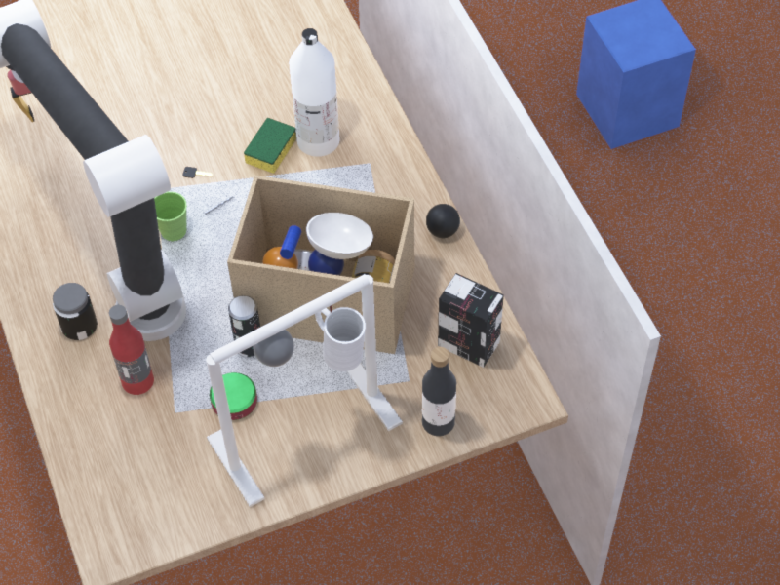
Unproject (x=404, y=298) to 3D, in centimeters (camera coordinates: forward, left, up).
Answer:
(285.8, -2.6, -1.2)

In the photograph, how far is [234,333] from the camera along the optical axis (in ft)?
9.17

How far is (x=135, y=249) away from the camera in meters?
2.61

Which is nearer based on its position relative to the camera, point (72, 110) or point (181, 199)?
point (72, 110)

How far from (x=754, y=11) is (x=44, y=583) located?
2.61 m

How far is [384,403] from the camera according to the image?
2775mm

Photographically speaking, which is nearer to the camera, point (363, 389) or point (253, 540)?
point (363, 389)

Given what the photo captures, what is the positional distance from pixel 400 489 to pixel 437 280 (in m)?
0.88

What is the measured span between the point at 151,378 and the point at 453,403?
56.5 cm

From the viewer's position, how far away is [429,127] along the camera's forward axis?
355.7 cm

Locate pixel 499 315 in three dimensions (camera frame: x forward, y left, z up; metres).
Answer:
(2.766, -0.199, -0.042)

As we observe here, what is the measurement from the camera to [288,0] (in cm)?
336.9

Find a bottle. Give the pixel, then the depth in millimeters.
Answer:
(439, 395), 2632 millimeters

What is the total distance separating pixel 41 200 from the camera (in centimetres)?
306.5

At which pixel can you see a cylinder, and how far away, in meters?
[291, 242], 2.779 meters

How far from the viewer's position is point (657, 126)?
4235 millimetres

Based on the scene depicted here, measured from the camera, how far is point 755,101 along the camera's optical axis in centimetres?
433.1

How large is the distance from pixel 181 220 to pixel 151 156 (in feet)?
1.77

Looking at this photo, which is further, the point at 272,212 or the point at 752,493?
the point at 752,493
